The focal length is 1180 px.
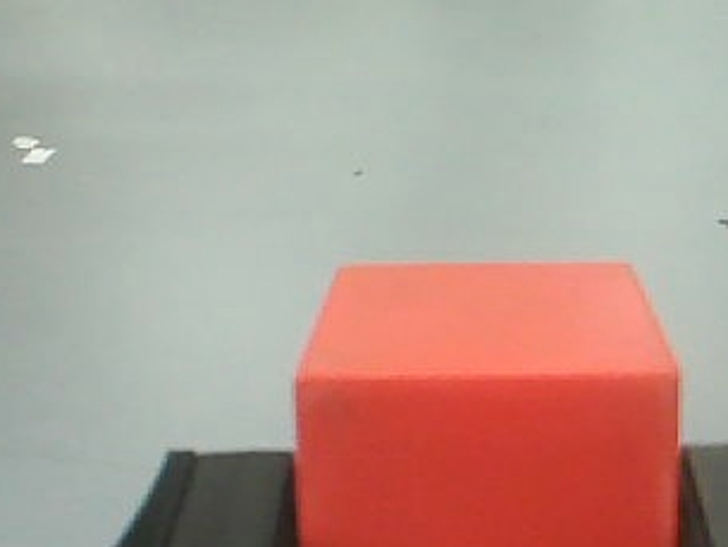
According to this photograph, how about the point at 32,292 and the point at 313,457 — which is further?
the point at 32,292

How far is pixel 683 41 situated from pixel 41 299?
1.639 meters

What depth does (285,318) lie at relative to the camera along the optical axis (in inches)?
75.16

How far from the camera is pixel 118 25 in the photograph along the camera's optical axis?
122.76 inches

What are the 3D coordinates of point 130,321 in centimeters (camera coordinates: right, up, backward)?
(-36.9, -7.3, -193.6)

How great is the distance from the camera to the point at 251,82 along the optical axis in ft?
8.988

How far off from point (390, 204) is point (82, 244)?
0.550m

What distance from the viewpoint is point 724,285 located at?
74.68 inches

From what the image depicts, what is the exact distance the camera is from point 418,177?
2.287 m

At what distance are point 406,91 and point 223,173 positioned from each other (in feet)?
1.686

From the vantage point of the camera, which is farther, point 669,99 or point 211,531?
point 669,99

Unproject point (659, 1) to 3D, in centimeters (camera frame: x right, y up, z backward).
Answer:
(78.4, 72.6, -305.1)

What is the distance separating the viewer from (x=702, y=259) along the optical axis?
197.0 centimetres

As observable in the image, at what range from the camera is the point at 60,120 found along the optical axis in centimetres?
262.3

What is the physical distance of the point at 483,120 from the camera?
8.164 ft

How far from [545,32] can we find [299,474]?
2.908 m

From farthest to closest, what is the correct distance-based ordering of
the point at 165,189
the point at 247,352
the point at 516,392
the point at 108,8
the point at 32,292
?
the point at 108,8 → the point at 165,189 → the point at 32,292 → the point at 247,352 → the point at 516,392
